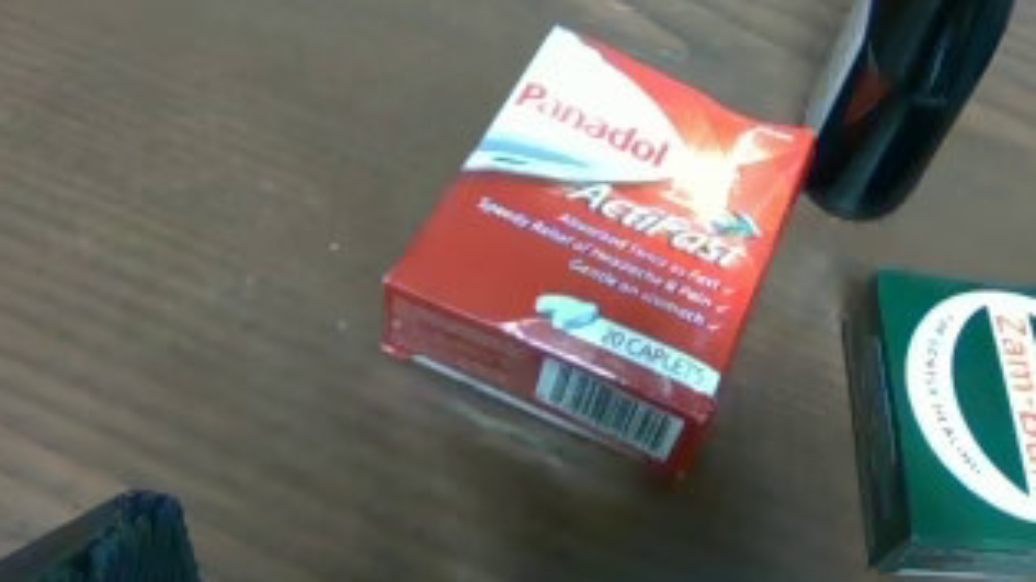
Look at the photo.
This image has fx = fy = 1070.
Which way should a virtual pan shift the view, left or right, so that the dark bottle located at <925, 21> drifts toward the centre?
right
Which half of the photo should I crop off to keep the dark bottle located at <925, 21>, right or left?
left
Which way should a virtual pan shift the view, left or right, so that the green Zam-Buk box located at <1014, 481> drifts toward the edge?
left
Which way should a virtual pan shift the view, right or left, so that the green Zam-Buk box located at <1014, 481> drifts toward the centre?
right
